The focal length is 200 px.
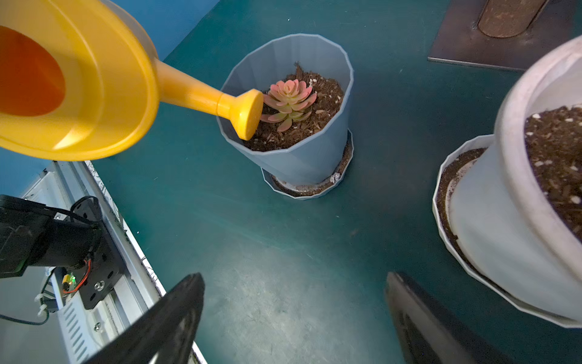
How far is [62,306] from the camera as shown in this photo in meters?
0.325

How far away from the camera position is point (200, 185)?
345 millimetres

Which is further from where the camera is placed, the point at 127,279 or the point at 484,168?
the point at 127,279

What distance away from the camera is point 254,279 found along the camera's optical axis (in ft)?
0.857

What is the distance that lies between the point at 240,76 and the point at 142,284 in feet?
1.025

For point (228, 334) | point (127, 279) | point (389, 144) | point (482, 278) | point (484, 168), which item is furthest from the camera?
point (127, 279)

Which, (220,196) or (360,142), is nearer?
(360,142)

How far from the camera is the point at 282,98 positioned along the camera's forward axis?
227mm

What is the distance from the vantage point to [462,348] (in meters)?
0.054

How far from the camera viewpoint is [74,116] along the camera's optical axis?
12.2 centimetres

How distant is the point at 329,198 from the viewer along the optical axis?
0.906ft

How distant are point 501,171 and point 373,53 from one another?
306 millimetres

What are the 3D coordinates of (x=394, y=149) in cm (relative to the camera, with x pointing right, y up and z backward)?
(14.1, 2.7, -27.7)

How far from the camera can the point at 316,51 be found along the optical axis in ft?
0.767

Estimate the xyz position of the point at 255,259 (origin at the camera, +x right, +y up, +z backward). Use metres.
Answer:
(-0.047, -0.108, -0.271)

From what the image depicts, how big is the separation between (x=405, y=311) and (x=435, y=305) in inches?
0.55
